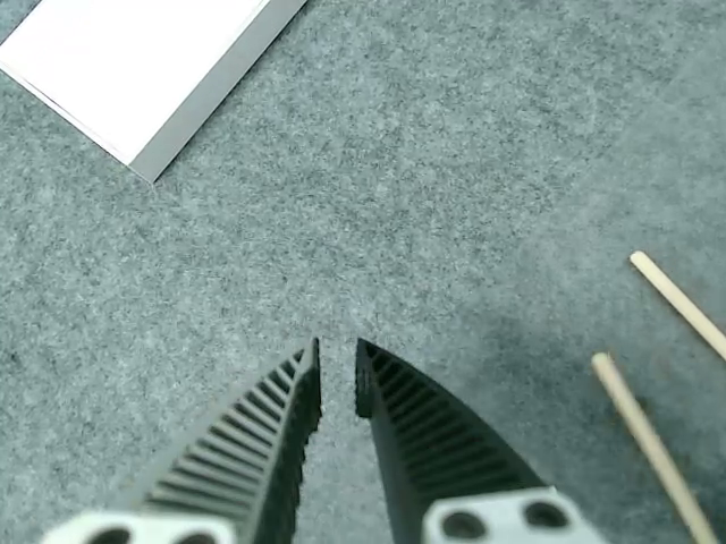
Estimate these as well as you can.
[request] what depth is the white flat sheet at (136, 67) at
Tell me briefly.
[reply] 24.0 cm or so.
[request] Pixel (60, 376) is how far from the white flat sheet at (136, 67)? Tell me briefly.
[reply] About 14.7 cm.
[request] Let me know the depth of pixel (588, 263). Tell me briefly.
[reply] 21.4 cm.
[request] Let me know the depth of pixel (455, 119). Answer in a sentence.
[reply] I'd estimate 23.5 cm.
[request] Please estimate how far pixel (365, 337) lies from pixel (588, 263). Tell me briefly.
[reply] Somewhere around 9.8 cm.
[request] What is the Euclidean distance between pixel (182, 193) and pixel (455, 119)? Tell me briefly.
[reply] Roughly 13.3 cm.
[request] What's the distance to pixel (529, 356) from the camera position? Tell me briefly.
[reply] Depth: 20.9 cm.
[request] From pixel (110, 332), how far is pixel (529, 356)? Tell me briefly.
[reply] Close to 18.5 cm.
